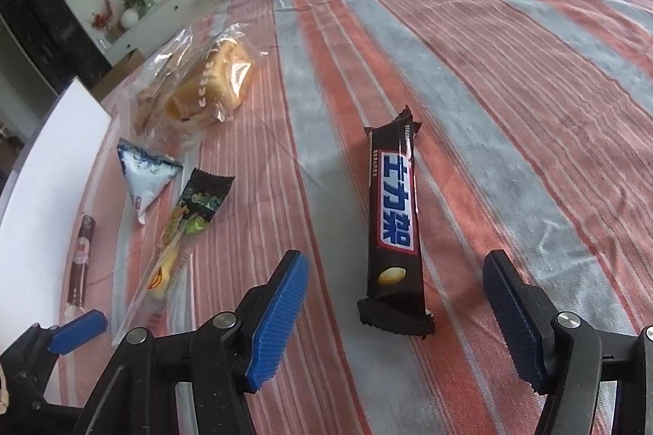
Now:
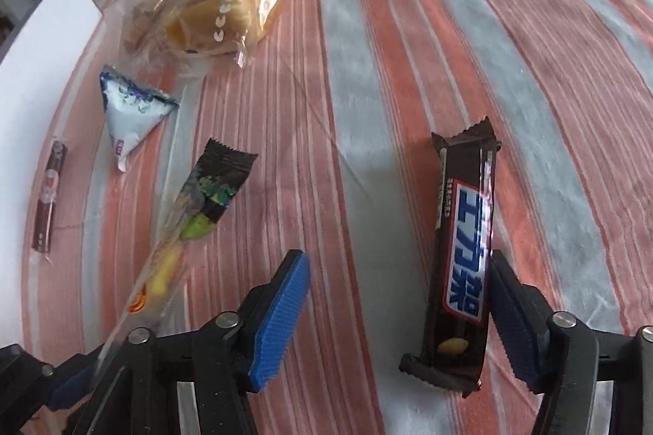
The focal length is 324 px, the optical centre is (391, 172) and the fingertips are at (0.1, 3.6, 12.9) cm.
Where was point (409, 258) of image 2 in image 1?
[358, 228]
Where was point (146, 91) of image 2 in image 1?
[155, 157]
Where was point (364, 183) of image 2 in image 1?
[320, 182]
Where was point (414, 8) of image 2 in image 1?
[350, 51]
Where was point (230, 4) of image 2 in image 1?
[208, 79]
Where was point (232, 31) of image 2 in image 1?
[211, 97]
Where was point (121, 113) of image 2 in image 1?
[137, 175]
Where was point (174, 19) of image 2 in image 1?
[169, 97]
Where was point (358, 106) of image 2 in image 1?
[312, 131]
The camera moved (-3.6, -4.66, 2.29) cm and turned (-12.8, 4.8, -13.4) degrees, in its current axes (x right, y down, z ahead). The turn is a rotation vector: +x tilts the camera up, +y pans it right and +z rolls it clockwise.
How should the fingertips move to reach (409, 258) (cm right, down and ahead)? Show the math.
In image 1: (358, 228)
Lens distortion: small
Corrected for the turn = (358, 228) rotated by (12.8, -4.8, 13.4) degrees = (327, 144)
Shift in y = 144 - 258 = -114 px
Pixels from centre = 144 - 172 = -28 px
Depth = (focal length · move down - pixels from centre · move ahead) / shift = (324 · (-4.66) - (-28) · 2.29) / (-114) = (-1509.84 - (-64.12)) / (-114) = -1445.72 / (-114) = 12.7 cm
Right of the camera = (x - centre x) · depth / focal length = (409 - 391) · 12.7 / 324 = 0.7 cm
Down from the camera = (y - centre y) · depth / focal length = (258 - 172) · 12.7 / 324 = 3.4 cm
From the fingertips = (right, down, depth) - fingertips = (0.7, 3.4, 12.7) - (0.1, 3.6, 12.9) = (0.6, -0.2, -0.2) cm
If I closed now, would that point be between the fingertips? yes
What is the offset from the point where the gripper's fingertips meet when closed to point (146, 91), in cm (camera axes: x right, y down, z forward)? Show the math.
In image 1: (155, 157)
Lens distortion: significant, but it mostly cancels in the depth
Corrected for the turn = (155, 157) rotated by (12.8, -4.8, 13.4) degrees = (115, 13)
Shift in y = 13 - 91 = -78 px
Pixels from centre = 13 - 172 = -159 px
Depth = (focal length · move down - pixels from centre · move ahead) / shift = (324 · (-4.66) - (-159) · 2.29) / (-78) = (-1509.84 - (-364.11)) / (-78) = -1145.73 / (-78) = 14.7 cm
Right of the camera ≈ -14.5 cm
Down from the camera ≈ -4.8 cm
From the fingertips = (right, down, depth) - fingertips = (-14.5, -4.8, 14.7) - (0.1, 3.6, 12.9) = (-14.6, -8.4, 1.8) cm
If I closed now, would that point be between the fingertips? no
